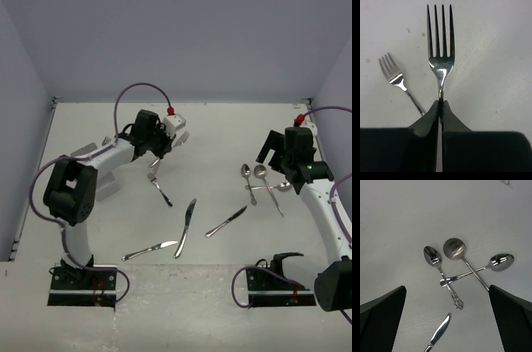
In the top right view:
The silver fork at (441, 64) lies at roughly 14 centimetres from the camera.
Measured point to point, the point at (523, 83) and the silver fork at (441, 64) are 16 centimetres apart.
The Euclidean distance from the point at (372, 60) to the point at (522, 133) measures 28 centimetres.
